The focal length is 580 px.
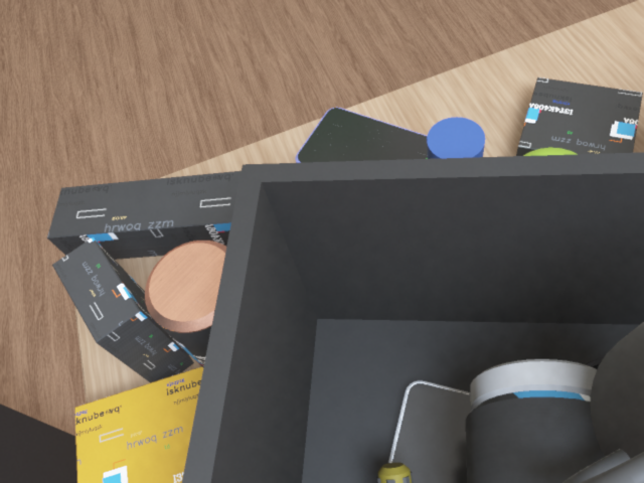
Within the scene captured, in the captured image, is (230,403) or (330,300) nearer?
(230,403)

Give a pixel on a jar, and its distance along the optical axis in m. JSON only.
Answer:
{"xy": [530, 423], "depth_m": 0.251}

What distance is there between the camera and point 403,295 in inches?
14.70

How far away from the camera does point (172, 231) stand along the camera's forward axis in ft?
1.442

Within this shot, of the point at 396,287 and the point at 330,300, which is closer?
the point at 396,287

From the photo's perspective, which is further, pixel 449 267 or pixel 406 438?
pixel 406 438

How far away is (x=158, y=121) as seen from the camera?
4.637 feet

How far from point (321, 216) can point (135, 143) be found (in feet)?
3.923

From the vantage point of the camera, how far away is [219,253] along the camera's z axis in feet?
0.998

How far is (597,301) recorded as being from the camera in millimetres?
357

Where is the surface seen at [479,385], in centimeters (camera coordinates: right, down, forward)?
(7.7, 7.1, 28.5)

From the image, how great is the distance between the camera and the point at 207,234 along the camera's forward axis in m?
0.443

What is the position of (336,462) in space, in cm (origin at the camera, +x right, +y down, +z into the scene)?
(0.9, 14.0, 36.7)

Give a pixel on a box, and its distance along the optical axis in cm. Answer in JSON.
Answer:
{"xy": [581, 118], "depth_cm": 44.3}

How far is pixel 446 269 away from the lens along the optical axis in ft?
1.108

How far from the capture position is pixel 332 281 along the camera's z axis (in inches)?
14.34

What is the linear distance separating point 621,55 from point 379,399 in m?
0.367

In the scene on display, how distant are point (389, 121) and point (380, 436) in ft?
0.879

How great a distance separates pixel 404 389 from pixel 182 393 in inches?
5.74
